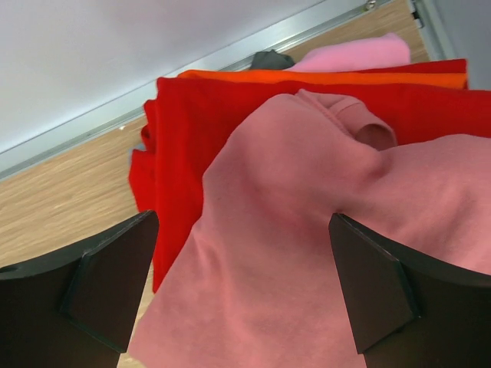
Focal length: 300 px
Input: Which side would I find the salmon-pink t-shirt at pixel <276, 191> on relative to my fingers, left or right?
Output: Right, as far as I can tell.
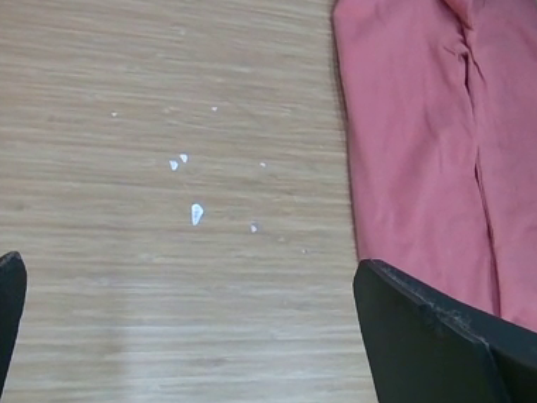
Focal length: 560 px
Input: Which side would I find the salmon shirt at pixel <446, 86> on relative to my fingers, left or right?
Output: Right, as far as I can tell.
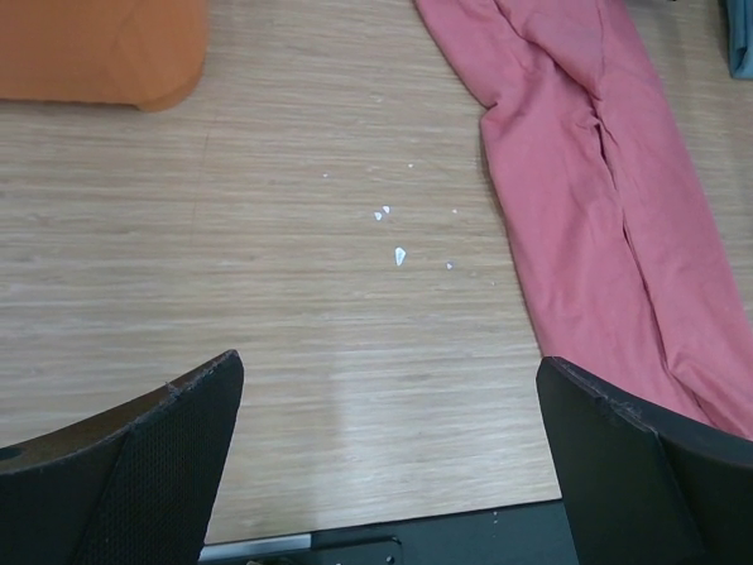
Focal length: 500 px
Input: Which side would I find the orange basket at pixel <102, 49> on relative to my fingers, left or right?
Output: Left, as far as I can tell.
